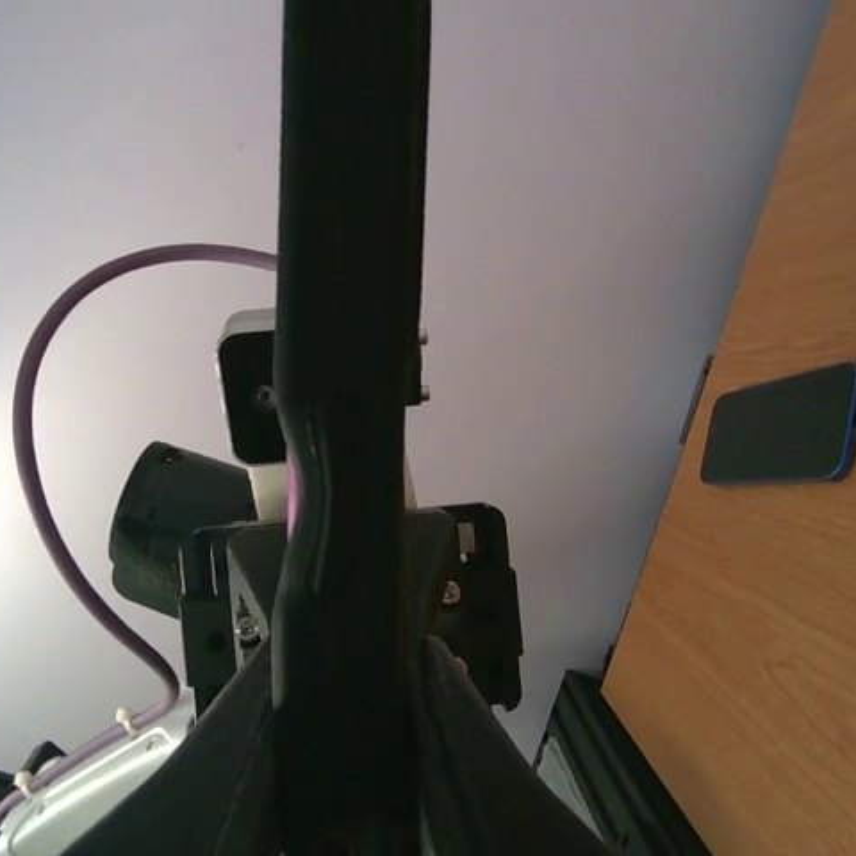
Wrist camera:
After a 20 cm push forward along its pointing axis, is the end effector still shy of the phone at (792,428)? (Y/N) Y
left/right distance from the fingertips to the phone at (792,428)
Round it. 28 cm to the right
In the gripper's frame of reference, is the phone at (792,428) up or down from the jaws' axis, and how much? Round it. 13 cm down
